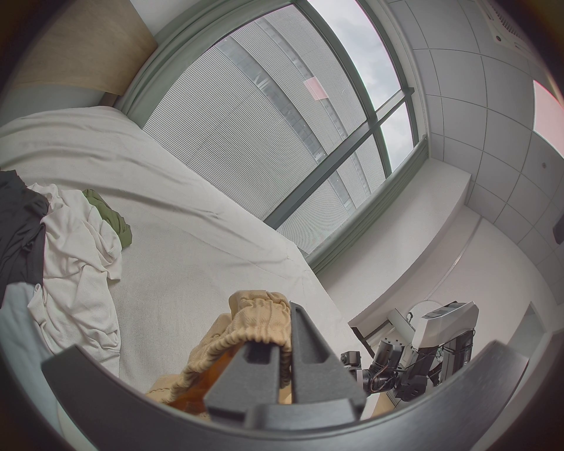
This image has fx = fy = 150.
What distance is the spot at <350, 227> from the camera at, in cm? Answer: 177.8
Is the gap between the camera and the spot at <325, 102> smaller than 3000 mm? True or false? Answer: true
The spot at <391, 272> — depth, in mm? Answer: 1548
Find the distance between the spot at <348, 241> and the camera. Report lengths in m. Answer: 1.916
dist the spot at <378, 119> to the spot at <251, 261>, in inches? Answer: 73.3
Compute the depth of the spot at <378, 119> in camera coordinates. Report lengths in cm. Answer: 126.8
